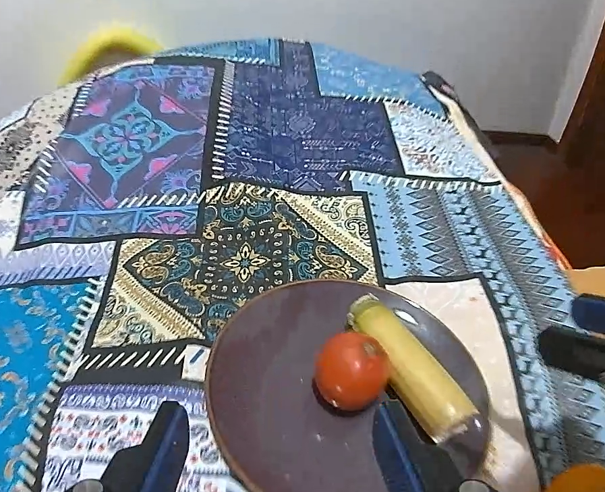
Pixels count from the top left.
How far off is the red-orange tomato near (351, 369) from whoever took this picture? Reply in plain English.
Its depth is about 23.3 centimetres.
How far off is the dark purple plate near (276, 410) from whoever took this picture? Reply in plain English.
Its depth is about 24.3 centimetres.
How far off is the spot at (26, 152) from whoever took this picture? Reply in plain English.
Its depth is about 44.1 centimetres.
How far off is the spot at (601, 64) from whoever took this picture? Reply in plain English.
Its depth is about 153.9 centimetres.
